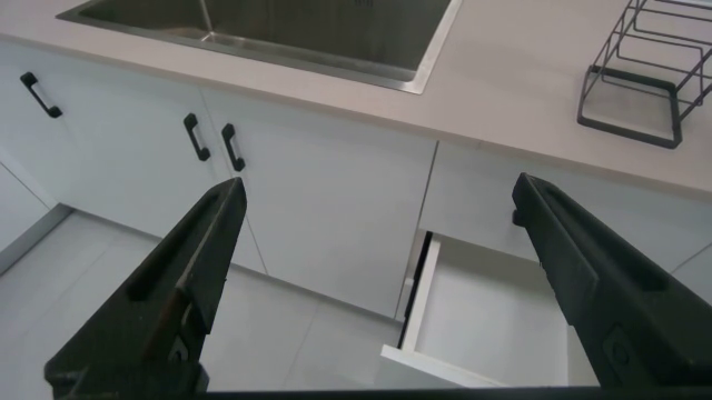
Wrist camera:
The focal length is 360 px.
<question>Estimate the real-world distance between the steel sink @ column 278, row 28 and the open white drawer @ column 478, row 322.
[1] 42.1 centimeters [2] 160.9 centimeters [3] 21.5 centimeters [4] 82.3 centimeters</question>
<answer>[4] 82.3 centimeters</answer>
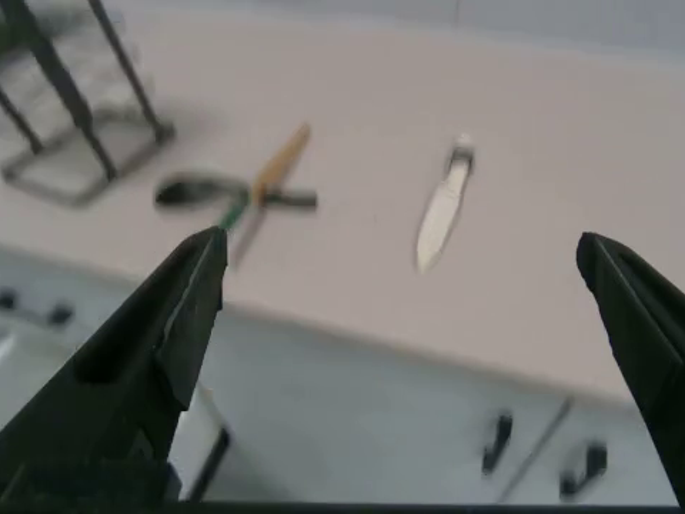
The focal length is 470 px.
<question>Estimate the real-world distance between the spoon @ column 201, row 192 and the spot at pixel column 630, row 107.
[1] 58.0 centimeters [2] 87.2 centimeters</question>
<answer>[1] 58.0 centimeters</answer>
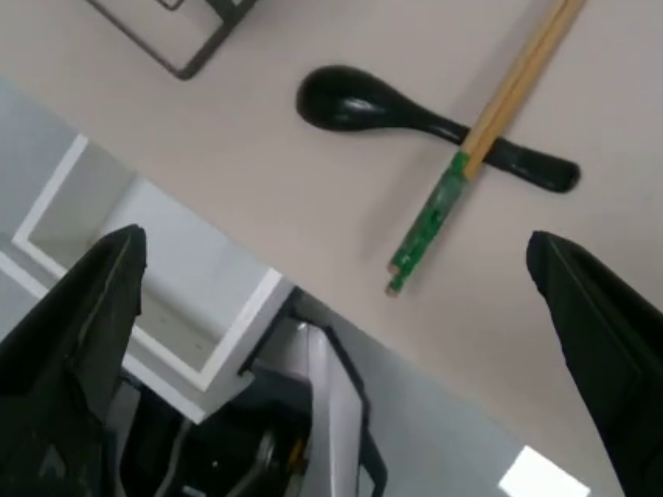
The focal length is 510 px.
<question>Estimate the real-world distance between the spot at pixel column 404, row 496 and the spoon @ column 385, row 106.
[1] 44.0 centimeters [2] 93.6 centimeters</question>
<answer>[2] 93.6 centimeters</answer>
